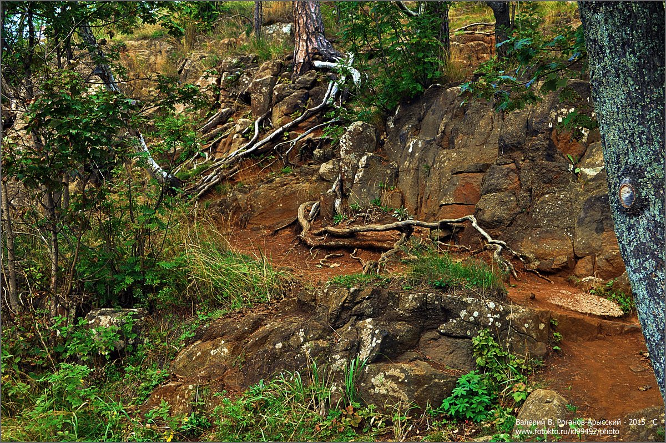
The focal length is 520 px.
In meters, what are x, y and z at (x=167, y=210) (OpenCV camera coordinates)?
(-2.22, -0.15, 7.04)

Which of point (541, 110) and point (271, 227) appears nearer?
point (541, 110)

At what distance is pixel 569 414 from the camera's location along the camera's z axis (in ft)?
13.2

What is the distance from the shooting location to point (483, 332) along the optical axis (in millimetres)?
4801

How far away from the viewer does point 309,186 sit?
8664 millimetres

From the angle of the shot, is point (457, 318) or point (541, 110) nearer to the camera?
point (457, 318)

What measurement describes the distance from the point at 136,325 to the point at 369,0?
19.9ft

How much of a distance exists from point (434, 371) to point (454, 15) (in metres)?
10.6

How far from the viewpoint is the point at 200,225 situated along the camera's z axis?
724cm

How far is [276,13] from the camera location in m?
13.8

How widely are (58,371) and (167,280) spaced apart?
1.44 meters

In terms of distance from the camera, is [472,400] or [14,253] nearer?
[472,400]

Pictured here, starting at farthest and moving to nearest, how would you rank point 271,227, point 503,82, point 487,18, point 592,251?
point 487,18, point 271,227, point 592,251, point 503,82

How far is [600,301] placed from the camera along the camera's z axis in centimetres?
536

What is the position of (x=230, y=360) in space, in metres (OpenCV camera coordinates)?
(-1.00, 1.36, 5.10)

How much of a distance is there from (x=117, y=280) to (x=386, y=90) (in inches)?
198

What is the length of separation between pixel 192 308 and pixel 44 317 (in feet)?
4.83

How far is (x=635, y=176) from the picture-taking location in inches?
123

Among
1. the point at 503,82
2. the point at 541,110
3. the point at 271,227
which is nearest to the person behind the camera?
the point at 503,82

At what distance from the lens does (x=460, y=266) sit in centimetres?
551

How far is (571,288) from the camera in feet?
19.1

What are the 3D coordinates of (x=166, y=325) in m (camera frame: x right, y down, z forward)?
(-1.82, 1.13, 5.71)

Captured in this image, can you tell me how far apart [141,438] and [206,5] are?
14014 mm
